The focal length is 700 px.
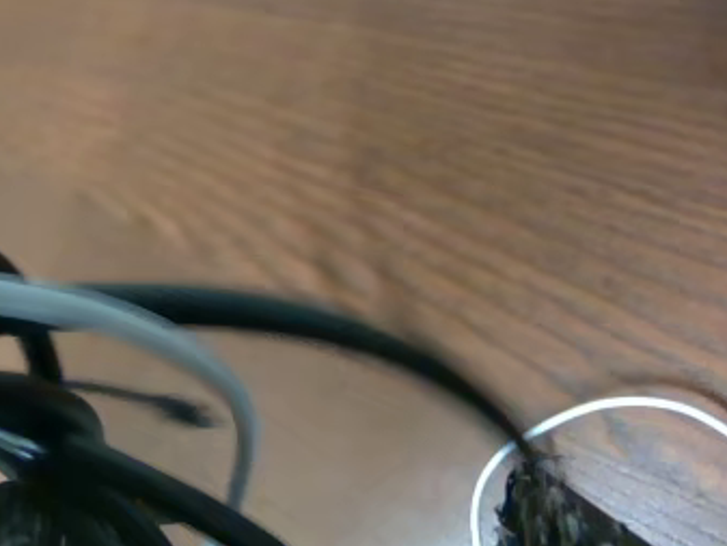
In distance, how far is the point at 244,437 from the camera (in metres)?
0.36

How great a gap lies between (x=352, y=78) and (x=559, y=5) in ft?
0.33

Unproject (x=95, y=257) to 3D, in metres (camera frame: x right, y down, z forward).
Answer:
(-0.181, -0.010, 0.455)

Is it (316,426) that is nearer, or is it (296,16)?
(316,426)

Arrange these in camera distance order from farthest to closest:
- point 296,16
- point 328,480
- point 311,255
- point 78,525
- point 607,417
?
point 296,16, point 311,255, point 328,480, point 607,417, point 78,525

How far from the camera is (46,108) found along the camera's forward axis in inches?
20.44

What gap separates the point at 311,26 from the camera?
375 millimetres

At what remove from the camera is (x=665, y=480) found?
0.26m

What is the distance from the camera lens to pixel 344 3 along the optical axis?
365mm

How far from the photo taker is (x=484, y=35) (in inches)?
12.55

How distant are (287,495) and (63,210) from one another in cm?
27.8

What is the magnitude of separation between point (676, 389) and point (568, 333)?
0.04 meters

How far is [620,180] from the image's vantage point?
0.28 meters

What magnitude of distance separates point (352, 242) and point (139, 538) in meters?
0.25

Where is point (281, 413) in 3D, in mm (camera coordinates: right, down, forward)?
(-42, 71, 351)

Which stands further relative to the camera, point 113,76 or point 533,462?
point 113,76

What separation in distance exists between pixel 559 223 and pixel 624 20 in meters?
0.08

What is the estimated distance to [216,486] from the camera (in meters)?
0.37

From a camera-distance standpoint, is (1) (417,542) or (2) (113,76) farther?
(2) (113,76)

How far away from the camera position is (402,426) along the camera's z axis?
313 mm

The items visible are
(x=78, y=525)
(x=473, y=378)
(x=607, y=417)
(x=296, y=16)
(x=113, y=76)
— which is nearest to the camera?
(x=78, y=525)

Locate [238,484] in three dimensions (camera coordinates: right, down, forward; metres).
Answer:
(-0.066, 0.111, 0.360)

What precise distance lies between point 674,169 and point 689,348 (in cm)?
6.4
